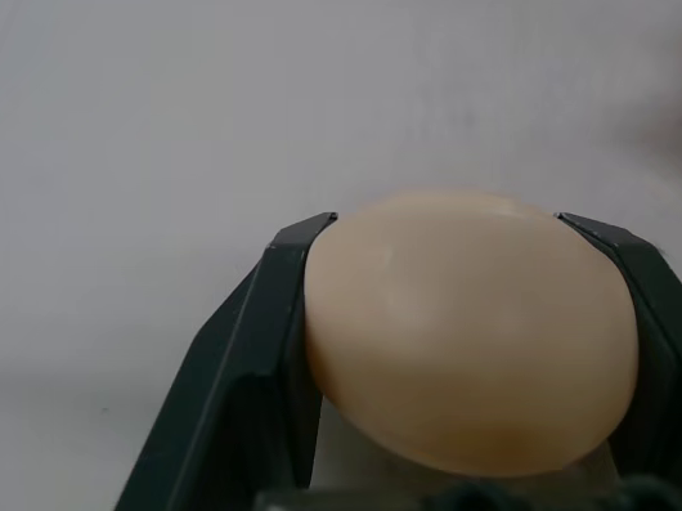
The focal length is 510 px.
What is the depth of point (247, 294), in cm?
6.9
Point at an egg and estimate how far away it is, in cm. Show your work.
Location: (472, 336)
Opposite edges: (306, 334), (636, 334)
Size in the image = 636 - 306 = 330 px
Actual size ≈ 4.3 cm
Depth = focal length * actual size / size in the image = 510 * 4.3 / 330 = 6.6 cm
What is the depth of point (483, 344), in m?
0.06
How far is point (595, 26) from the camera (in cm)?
12.8
